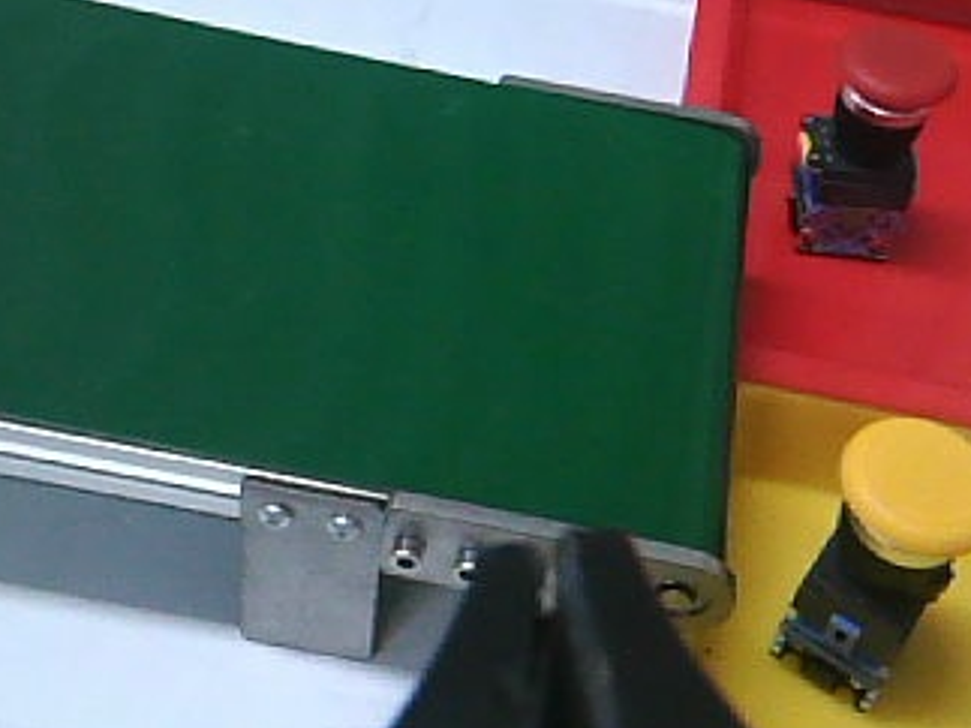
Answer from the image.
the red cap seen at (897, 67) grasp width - 36 mm.
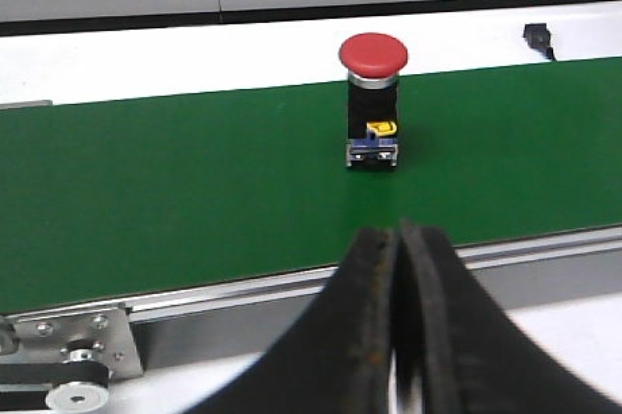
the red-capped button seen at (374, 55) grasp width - 35 mm.
